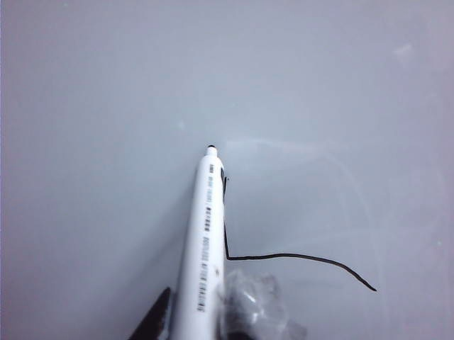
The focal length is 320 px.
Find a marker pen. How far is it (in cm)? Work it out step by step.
Position in the image: (203, 234)
Endpoints: (186, 242), (225, 248)
Apparent size = √((225 - 186)² + (248 - 242)²) = 39 px
True size ≈ 1.4 cm
Depth = focal length · true size / apparent size = 320 · 1.4 / 39 = 11.5 cm
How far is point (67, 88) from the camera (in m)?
0.213
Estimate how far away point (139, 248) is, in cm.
21.3
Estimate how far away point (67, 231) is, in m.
0.226
